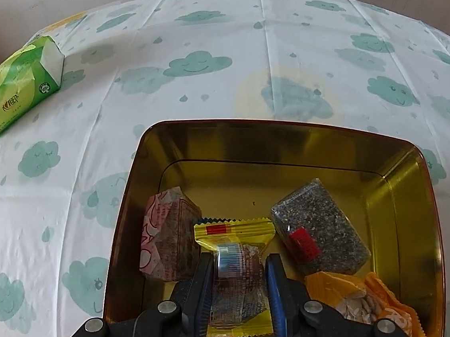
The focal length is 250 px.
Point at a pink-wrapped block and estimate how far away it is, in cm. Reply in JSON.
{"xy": [167, 236], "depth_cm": 12.5}
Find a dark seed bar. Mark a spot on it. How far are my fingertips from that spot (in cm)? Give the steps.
Where the fingertips would meet: pixel (240, 262), depth ≈ 13.1 cm
Dark seed bar: pixel (320, 232), depth ≈ 13.0 cm
Ahead = object depth − fingertip depth = 13.0 − 13.1 = -0.1 cm
Right of the fingertips ≈ 4.4 cm
Down from the fingertips ≈ -1.6 cm
Straight-line distance = √(ahead² + right² + down²) = √((-0.1)² + 4.4² + (-1.6)²) = 4.7 cm
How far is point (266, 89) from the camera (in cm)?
20.7
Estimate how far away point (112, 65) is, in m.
0.234
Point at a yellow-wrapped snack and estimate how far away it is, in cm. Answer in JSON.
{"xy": [237, 274], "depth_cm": 10.9}
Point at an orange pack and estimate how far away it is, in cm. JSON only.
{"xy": [366, 300], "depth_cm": 10.1}
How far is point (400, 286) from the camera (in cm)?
14.0
